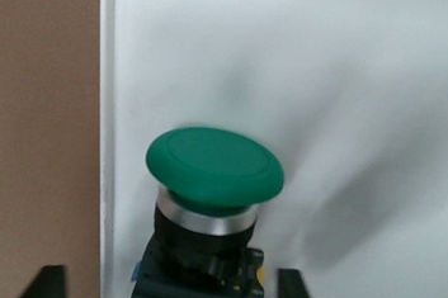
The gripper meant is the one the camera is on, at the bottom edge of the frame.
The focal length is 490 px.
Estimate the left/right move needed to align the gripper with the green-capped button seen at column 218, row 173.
Right 0.014 m

